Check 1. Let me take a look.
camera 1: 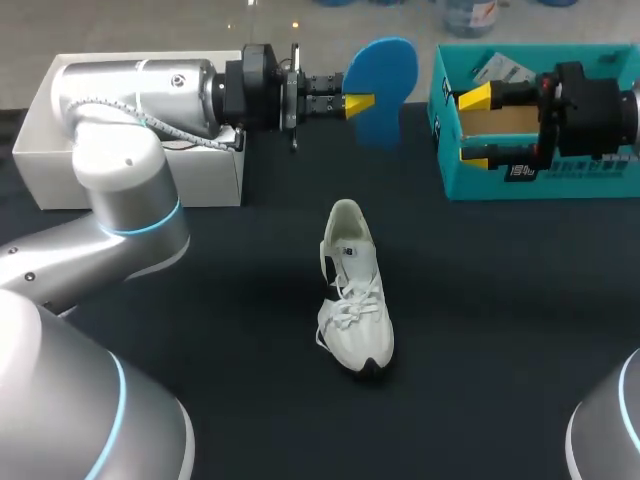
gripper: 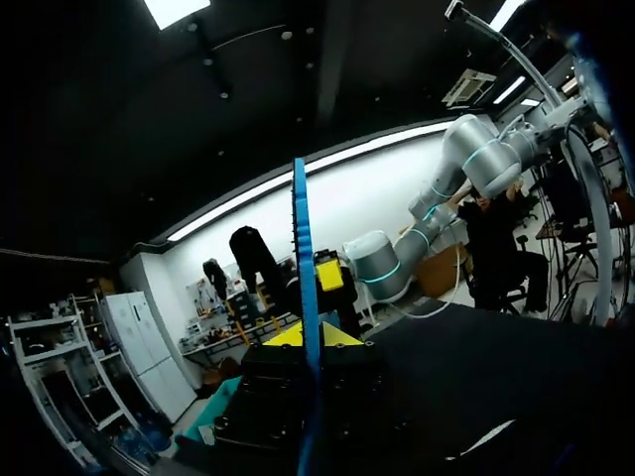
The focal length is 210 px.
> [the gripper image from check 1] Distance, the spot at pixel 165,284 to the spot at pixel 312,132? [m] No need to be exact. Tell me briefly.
Approximately 3.6m.
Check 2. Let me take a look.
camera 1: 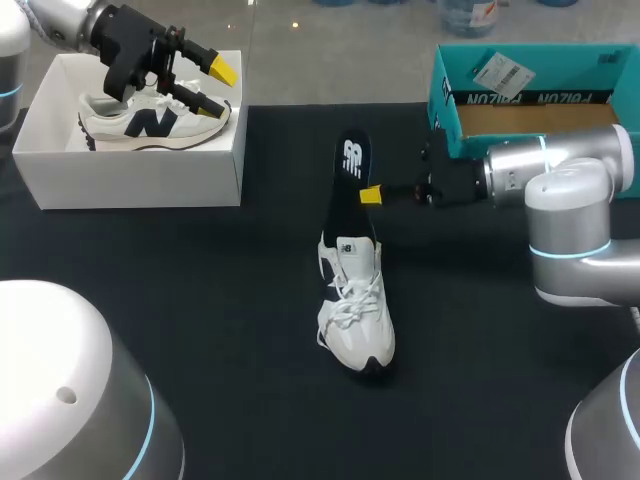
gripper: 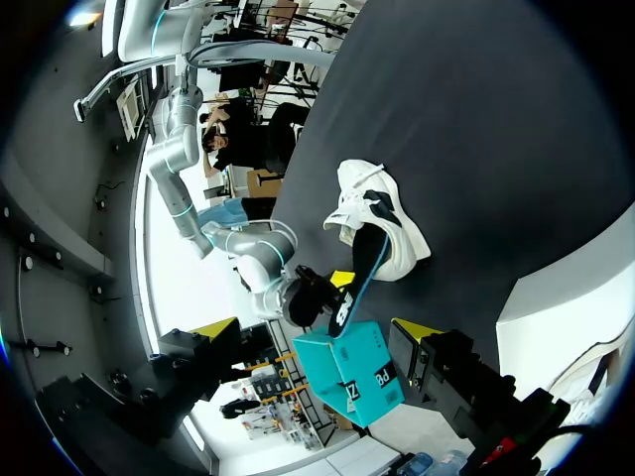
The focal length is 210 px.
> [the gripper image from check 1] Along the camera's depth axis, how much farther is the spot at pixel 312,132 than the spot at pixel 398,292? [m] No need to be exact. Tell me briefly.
Something like 2.6m.
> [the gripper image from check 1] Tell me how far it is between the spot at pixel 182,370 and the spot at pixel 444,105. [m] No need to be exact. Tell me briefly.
Straight line: 6.8m.
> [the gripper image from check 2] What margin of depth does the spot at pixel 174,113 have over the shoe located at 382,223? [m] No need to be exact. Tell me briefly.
0.2m behind.
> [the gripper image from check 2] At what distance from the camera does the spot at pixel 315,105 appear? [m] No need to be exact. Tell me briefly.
0.6m or so.
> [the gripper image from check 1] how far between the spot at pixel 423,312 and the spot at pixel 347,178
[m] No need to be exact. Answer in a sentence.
The distance is about 2.9m.
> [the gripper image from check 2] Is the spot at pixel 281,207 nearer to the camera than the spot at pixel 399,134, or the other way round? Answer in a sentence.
The nearer one is the spot at pixel 399,134.
